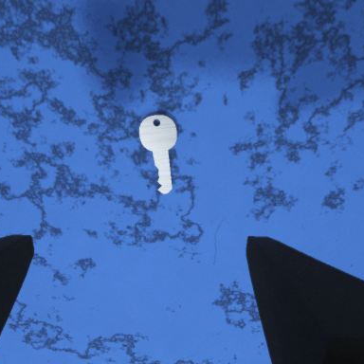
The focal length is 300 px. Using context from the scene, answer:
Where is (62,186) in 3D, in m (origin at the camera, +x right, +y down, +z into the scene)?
(-0.074, 0.003, 0.184)

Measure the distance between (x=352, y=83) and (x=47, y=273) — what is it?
8.81 inches

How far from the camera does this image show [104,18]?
0.483ft

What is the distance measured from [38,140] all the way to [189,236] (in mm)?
110

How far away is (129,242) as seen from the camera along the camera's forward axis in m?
0.202

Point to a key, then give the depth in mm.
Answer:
[159,145], 171 mm

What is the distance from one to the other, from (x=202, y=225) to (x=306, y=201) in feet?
0.216

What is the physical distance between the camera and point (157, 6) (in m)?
0.145

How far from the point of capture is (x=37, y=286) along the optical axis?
21.8cm

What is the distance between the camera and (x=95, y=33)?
15.0cm

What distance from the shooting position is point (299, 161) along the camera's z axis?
17.9cm

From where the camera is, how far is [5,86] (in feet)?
0.524

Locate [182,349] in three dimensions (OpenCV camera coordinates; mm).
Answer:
(0, 135, 246)

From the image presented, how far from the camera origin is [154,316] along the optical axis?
0.230 m

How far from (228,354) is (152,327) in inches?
2.62
